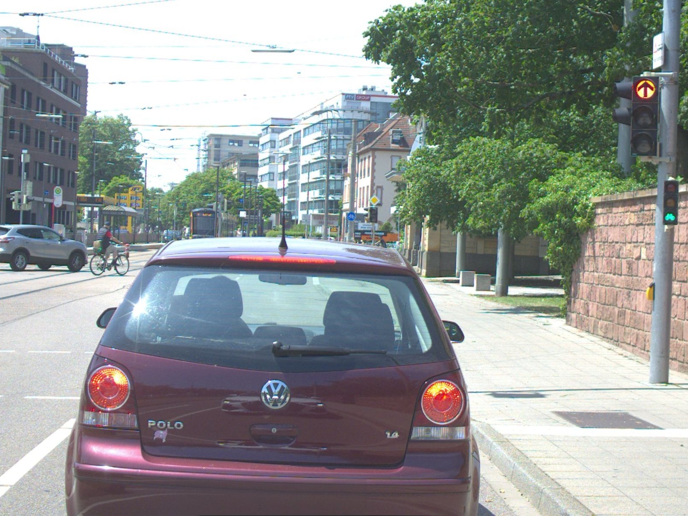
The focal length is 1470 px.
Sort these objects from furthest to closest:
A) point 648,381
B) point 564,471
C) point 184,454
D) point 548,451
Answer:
point 648,381 → point 548,451 → point 564,471 → point 184,454

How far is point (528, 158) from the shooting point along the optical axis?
130ft

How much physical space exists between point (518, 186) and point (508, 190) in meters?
0.30

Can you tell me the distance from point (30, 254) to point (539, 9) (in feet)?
95.5

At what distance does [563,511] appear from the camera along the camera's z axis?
8.04 meters

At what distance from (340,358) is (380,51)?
75.9 ft

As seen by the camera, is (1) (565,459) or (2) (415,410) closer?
(2) (415,410)

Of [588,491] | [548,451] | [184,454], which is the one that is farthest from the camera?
[548,451]

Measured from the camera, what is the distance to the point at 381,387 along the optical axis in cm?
540

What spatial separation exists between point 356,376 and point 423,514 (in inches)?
21.9

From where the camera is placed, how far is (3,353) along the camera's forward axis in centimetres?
1693

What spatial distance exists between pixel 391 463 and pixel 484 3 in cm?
2200

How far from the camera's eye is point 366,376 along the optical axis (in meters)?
5.31

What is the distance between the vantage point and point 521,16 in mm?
26344

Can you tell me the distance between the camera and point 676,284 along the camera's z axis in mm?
15075

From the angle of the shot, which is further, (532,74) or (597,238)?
(532,74)

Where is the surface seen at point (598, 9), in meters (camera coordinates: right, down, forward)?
(4.52, -4.38, 26.21)

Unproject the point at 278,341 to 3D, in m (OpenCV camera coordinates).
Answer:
(-0.26, 0.33, 5.77)

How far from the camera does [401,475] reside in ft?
17.6

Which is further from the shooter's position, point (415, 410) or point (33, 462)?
point (33, 462)

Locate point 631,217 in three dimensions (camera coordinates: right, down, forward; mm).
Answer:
(3934, -544, 20209)

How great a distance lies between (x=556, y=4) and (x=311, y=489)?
1997cm

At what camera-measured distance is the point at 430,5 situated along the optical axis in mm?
30443
